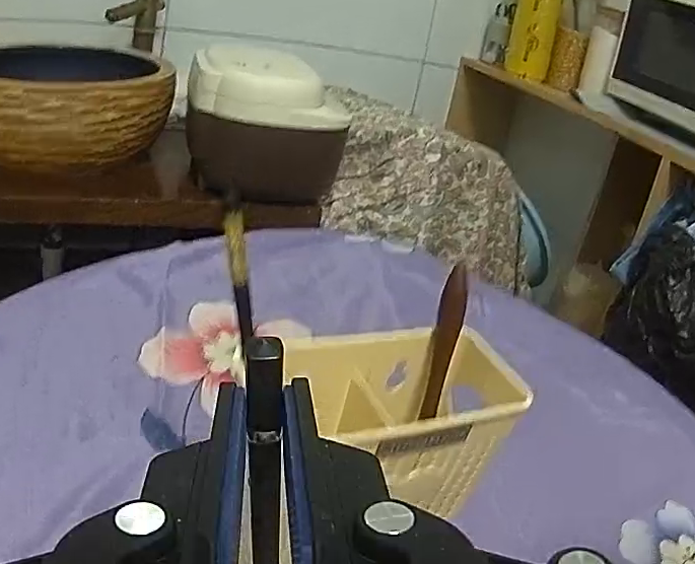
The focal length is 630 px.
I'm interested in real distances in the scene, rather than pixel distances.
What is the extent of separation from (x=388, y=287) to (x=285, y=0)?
2.559 ft

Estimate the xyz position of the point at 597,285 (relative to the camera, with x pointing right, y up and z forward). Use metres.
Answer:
(0.516, -0.013, 1.212)

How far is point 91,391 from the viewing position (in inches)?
17.56

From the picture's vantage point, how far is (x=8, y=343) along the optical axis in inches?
18.32

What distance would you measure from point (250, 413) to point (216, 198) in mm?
759

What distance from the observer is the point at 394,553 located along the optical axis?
0.072 m

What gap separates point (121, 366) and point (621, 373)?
0.513 metres

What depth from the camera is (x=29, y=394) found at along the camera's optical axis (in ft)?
1.387

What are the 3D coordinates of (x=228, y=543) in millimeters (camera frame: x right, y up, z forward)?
(-15, -35, 76)

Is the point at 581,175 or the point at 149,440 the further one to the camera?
the point at 581,175

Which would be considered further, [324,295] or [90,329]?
[324,295]

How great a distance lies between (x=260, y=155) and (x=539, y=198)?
85.5 cm

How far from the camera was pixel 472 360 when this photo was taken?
1.131 ft

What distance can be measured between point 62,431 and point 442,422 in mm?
277

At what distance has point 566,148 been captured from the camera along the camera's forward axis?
1.347 meters

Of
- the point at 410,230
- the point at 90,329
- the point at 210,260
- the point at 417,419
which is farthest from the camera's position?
the point at 410,230

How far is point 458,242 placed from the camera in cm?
103.1

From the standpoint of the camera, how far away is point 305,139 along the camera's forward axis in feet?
2.676

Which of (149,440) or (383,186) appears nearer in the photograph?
(149,440)

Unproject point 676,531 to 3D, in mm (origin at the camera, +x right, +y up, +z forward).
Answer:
(280, -209, 440)

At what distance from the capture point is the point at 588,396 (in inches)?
23.17

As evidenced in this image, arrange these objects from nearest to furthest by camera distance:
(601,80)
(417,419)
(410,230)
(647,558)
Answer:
(417,419) → (647,558) → (410,230) → (601,80)

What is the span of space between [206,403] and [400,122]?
655 millimetres
